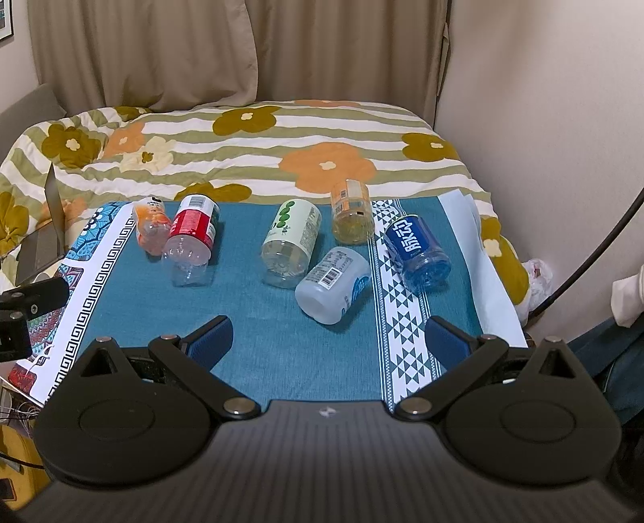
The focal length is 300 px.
In this picture, how far from the camera is the surface at (382, 96)?
A: 69.7 centimetres
B: 139.7 centimetres
Answer: B: 139.7 centimetres
Say the depth of the surface at (271, 50).
A: 57.4 centimetres
B: 248.9 centimetres
C: 119.6 centimetres
D: 518.0 centimetres
Answer: C: 119.6 centimetres
How far does the surface at (176, 384) lie from the point of view of this shot?
A: 1.7 centimetres
B: 6.8 centimetres
C: 0.9 centimetres
D: 3.4 centimetres
Answer: B: 6.8 centimetres
Check whether the surface at (426, 103) lies at a greater depth than the surface at (486, 476).
A: Yes
B: No
Answer: A: Yes
Checking: how far is the surface at (326, 356) from my camera right now?
A: 31.8 centimetres
B: 47.6 centimetres
Answer: A: 31.8 centimetres
